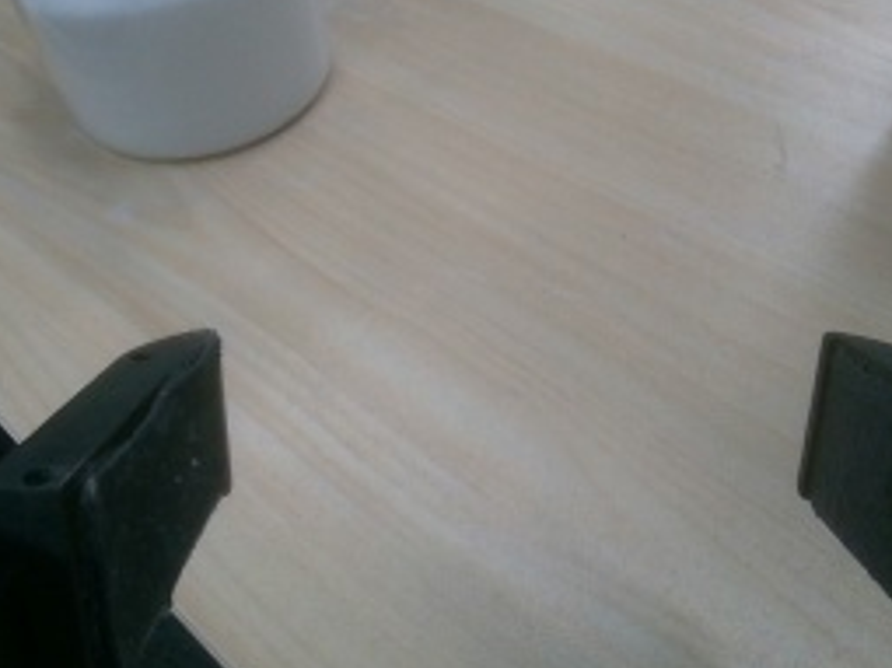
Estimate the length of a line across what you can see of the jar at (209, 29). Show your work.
Physical span ≈ 7.4 cm
Edge pixels: (36, 29), (323, 29)
Span in pixels = 323 − 36 = 287 px
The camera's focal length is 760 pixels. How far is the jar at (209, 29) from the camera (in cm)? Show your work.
Depth = focal length × physical span / span in pixels = 760 × 7.4 / 287 = 19.6 cm
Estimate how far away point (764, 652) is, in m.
0.13
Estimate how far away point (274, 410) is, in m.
0.17
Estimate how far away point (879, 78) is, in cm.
22.1
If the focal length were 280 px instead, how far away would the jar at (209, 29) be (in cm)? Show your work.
Depth = focal length × physical span / span in pixels = 280 × 7.4 / 287 = 7.2 cm
